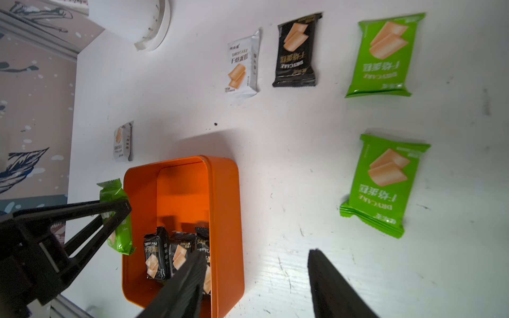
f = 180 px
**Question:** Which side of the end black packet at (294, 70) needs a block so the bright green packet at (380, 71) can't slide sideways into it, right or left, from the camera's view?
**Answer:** right

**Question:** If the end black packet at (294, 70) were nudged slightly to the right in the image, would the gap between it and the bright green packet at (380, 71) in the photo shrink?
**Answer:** yes

